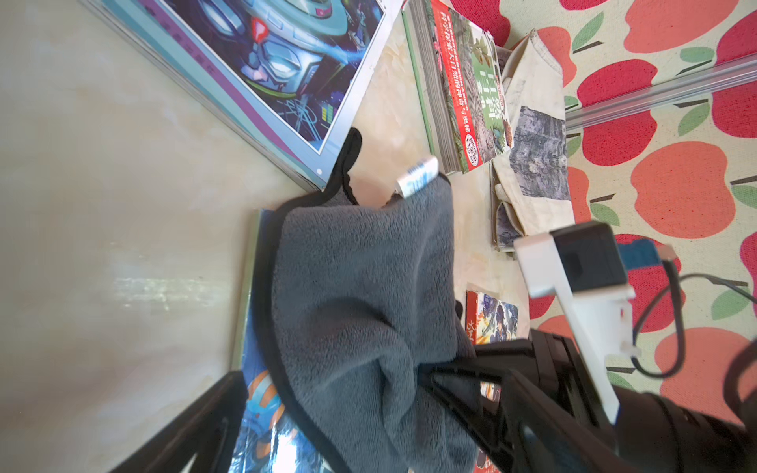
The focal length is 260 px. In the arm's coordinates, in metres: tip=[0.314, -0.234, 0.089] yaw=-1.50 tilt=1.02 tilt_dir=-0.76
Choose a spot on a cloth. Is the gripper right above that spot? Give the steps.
Cloth: at (327, 276)
Going straight down, the gripper lands at: (284, 351)
Offset right in the image ≈ 0.016 m
Offset up in the image ≈ 0.035 m
Image right, in the arm's axes = (cos(yaw), sin(yaw)) = (cos(-1.50), sin(-1.50)) = (0.071, -0.997)
Image up, in the arm's axes = (-sin(yaw), cos(yaw)) = (0.997, 0.071)
Move = offset right × image right + offset up × image up = 0.016 × (0.071, -0.997) + 0.035 × (0.997, 0.071) = (0.036, -0.013) m
New position = tip + move = (0.314, -0.234) + (0.036, -0.013) = (0.350, -0.247) m
Distance to move = √(0.036² + (-0.013)²) = 0.038 m
Lined up (within 0.02 m)? 0.038 ≥ 0.02, so no
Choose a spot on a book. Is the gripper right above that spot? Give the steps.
Book: at (453, 51)
Going straight down, the gripper lands at: (284, 351)
Offset right in the image ≈ 0.192 m
Offset up in the image ≈ 0.273 m
Image right, in the arm's axes = (cos(yaw), sin(yaw)) = (cos(-1.50), sin(-1.50)) = (0.071, -0.997)
Image up, in the arm's axes = (-sin(yaw), cos(yaw)) = (0.997, 0.071)
Move = offset right × image right + offset up × image up = 0.192 × (0.071, -0.997) + 0.273 × (0.997, 0.071) = (0.286, -0.172) m
New position = tip + move = (0.314, -0.234) + (0.286, -0.172) = (0.600, -0.406) m
Distance to move = √(0.286² + (-0.172)²) = 0.334 m
Lined up (within 0.02 m)? 0.334 ≥ 0.02, so no
